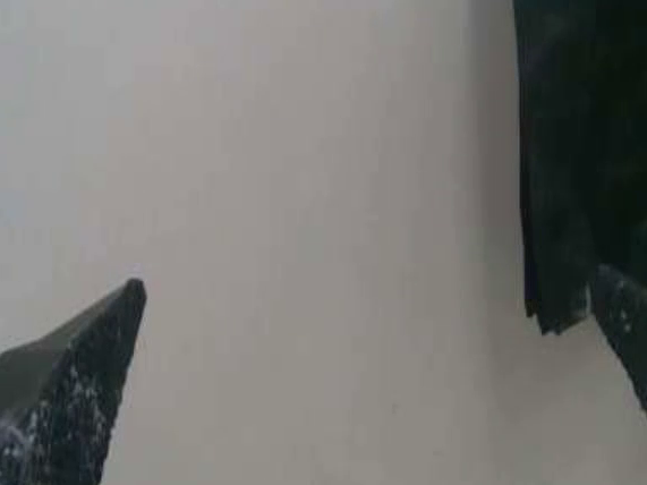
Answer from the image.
The range from the camera to the point at (263, 265) is 446 mm.
The point at (226, 98) has a depth from the camera of 421 mm.
Measured in 3D, the distance from the point at (37, 59) to the point at (226, 98) is 136 mm.
Relative to the camera, the point at (37, 59) sits at a depth of 397 mm.
In camera coordinates, the point at (205, 96) has a depth of 420 mm.
